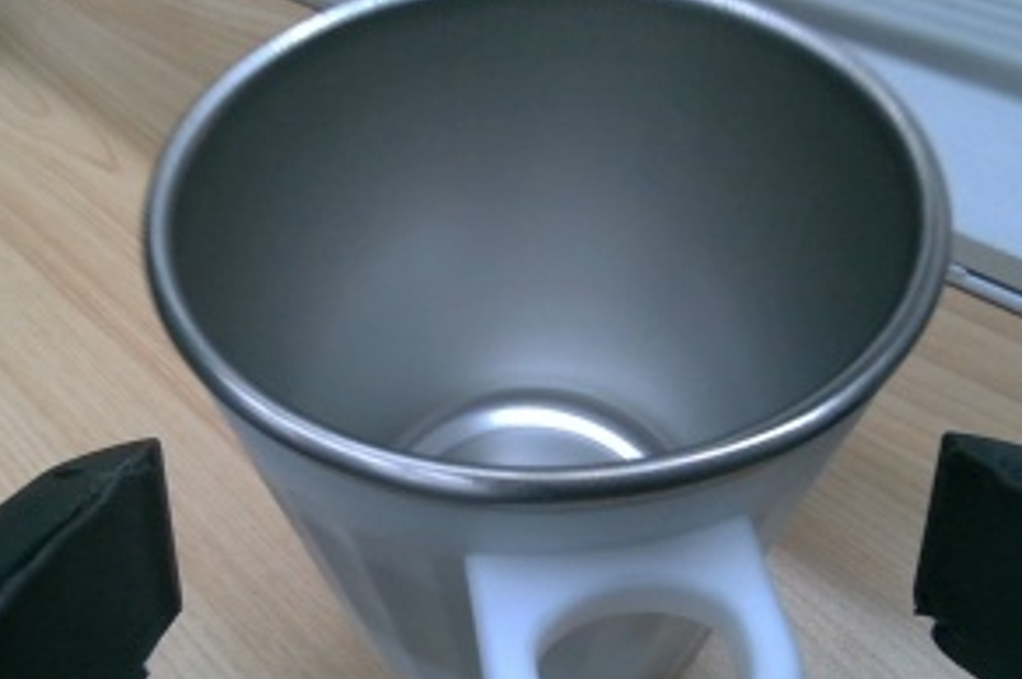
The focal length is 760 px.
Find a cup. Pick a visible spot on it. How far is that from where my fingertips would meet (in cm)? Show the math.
Where the fingertips would meet: at (534, 446), depth ≈ 11.2 cm
Cup: at (551, 211), depth ≈ 13.1 cm
Ahead = object depth − fingertip depth = 13.1 − 11.2 = 1.9 cm
Right of the fingertips ≈ 0.4 cm
Down from the fingertips ≈ -3.9 cm
Total distance = √(ahead² + right² + down²) = √(1.9² + 0.4² + (-3.9)²) = 4.4 cm
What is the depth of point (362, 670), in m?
0.15
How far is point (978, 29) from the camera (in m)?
0.24
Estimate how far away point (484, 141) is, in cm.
12.3
